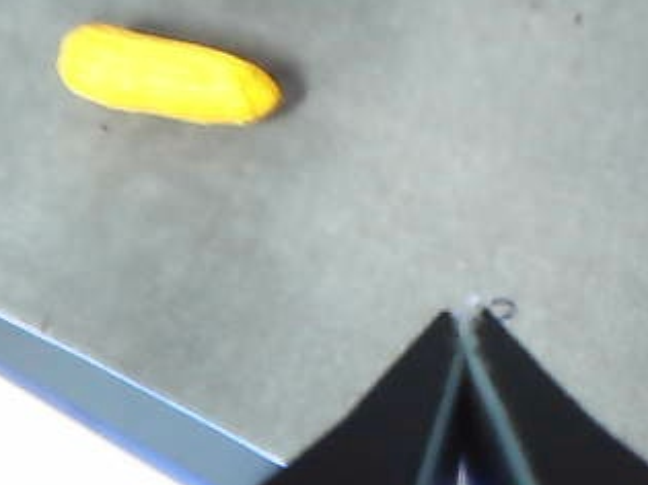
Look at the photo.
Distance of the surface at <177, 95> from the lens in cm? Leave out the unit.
48.7
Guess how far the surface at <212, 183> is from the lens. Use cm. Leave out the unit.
51.3
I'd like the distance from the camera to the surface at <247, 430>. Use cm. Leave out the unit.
47.8
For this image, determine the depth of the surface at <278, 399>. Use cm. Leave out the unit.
47.3
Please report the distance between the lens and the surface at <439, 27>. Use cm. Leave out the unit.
47.0
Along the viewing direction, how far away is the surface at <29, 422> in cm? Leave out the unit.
53.8
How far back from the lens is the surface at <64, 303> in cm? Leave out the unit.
54.1
